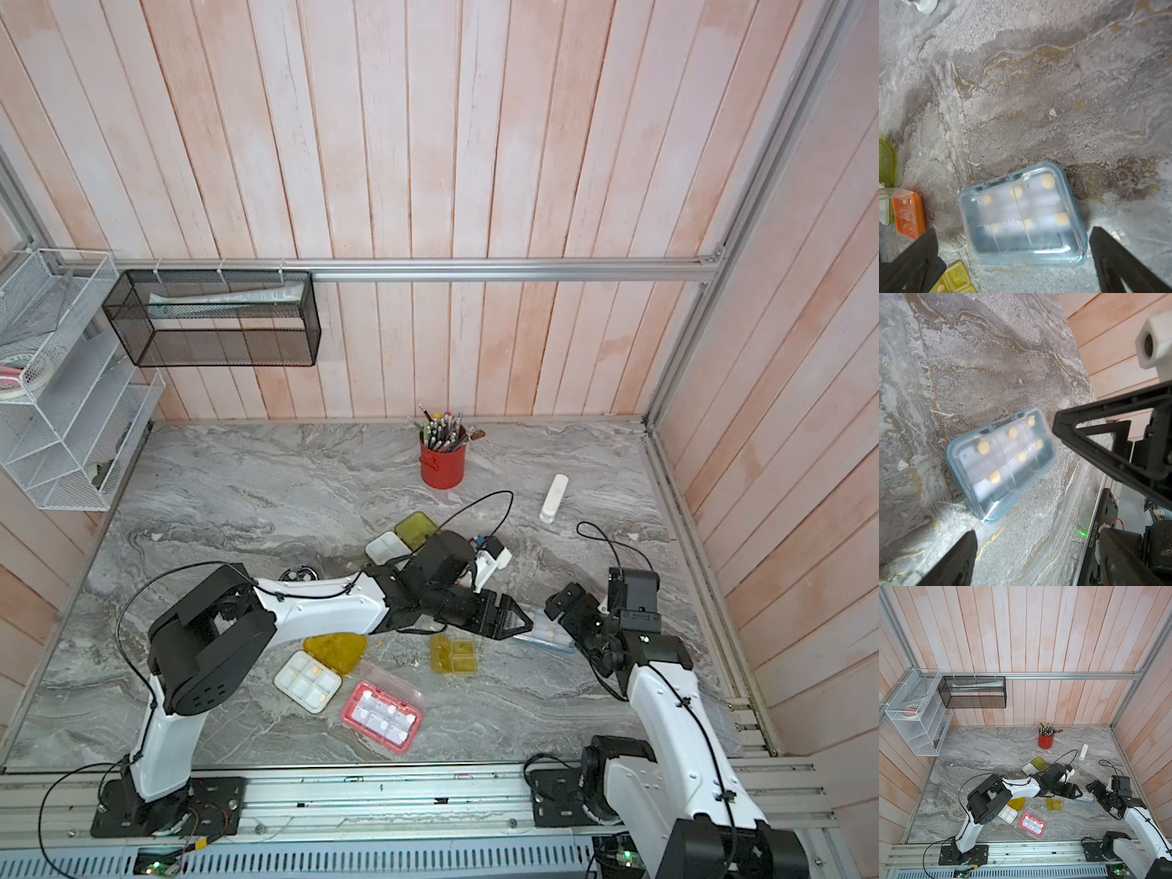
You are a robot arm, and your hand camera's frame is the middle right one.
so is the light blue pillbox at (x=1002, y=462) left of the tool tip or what Yes
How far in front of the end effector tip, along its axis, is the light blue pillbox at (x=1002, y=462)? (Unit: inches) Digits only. 2.8
